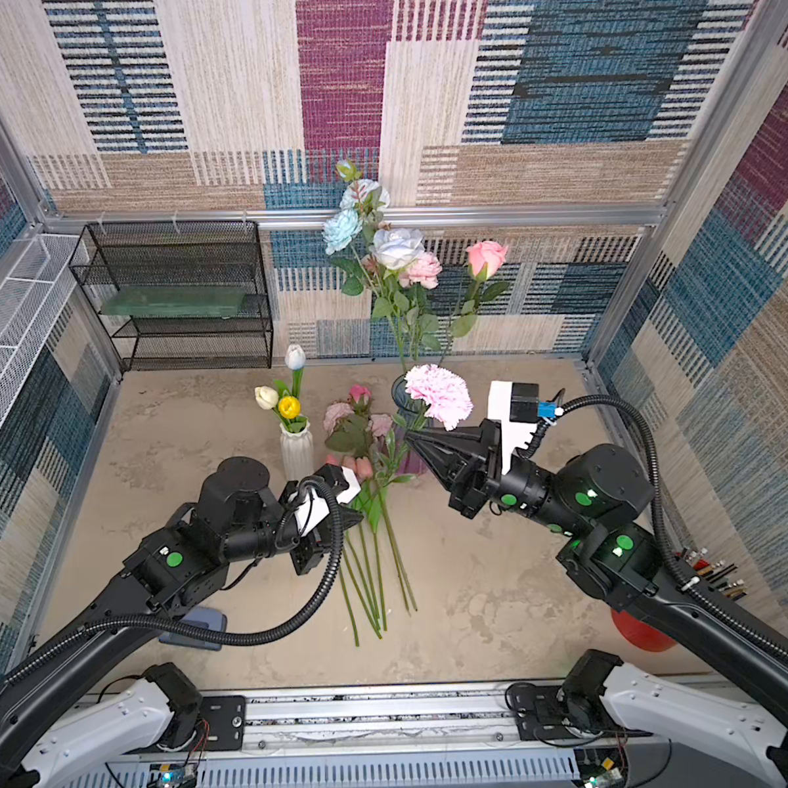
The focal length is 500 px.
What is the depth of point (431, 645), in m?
0.821
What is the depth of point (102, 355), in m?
1.199
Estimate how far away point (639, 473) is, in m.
0.463
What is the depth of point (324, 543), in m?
0.582
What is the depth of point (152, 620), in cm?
47.0
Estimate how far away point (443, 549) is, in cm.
93.2
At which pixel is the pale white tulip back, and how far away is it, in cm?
(295, 359), 81.4 cm
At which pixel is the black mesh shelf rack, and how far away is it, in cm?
(194, 294), 108.7 cm
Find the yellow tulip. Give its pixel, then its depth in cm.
(289, 407), 73.7 cm
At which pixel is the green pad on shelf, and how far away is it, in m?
(127, 301), 1.001 m
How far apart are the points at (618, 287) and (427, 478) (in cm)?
61.2
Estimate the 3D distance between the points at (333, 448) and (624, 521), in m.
0.653
